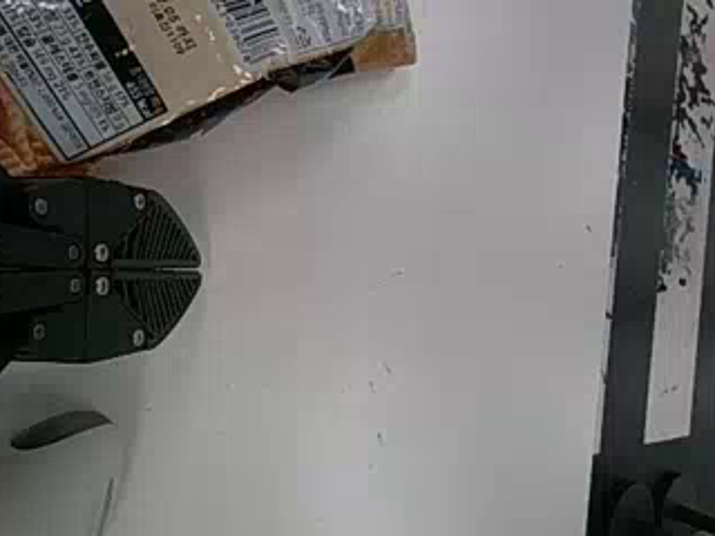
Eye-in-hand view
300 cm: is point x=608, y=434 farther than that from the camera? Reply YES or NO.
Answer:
NO
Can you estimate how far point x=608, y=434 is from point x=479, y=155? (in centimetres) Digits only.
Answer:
186.1
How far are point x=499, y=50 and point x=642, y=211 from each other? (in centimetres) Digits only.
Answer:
186.4
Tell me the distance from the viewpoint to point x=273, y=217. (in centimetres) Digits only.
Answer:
22.7
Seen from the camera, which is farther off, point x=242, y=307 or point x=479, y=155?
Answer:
point x=479, y=155
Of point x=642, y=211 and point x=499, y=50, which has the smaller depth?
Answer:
point x=499, y=50
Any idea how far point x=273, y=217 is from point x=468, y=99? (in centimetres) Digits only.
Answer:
14.9
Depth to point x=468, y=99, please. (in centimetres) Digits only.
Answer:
29.5
